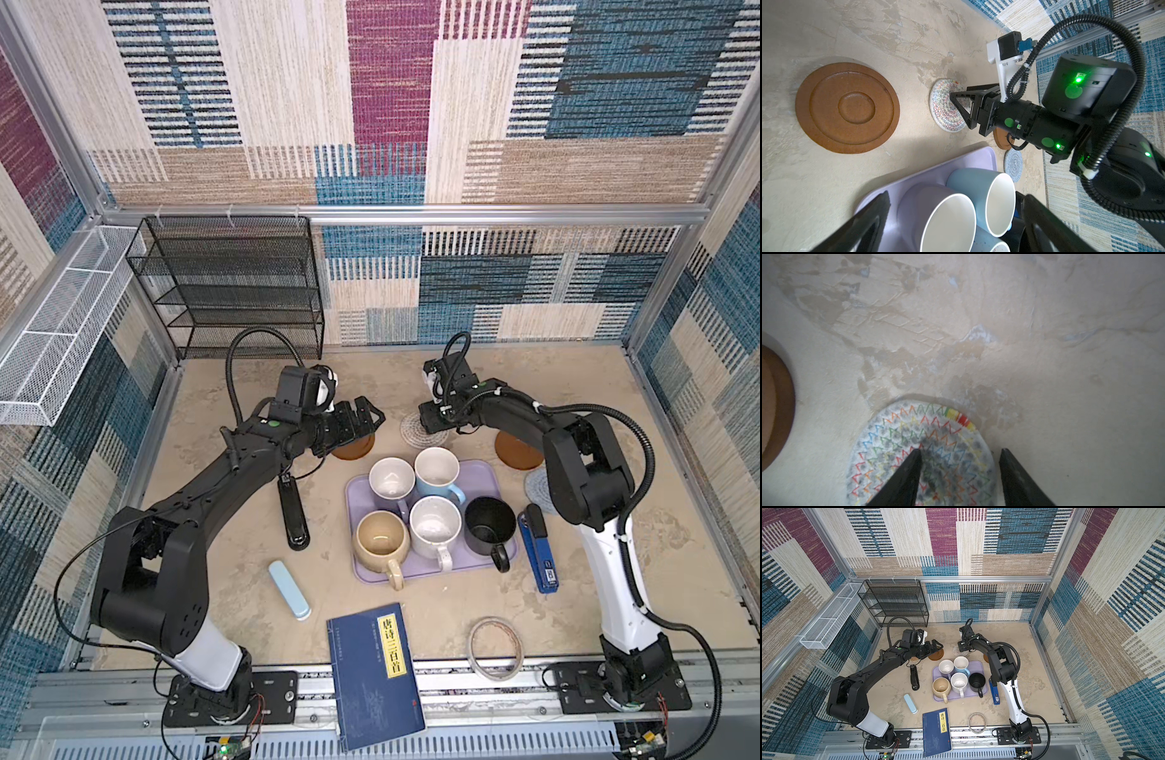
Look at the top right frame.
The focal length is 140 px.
three-part gripper move to the brown coaster at (x=847, y=106) ... left: 5.3 in, up: 0.9 in and forward: 4.3 in
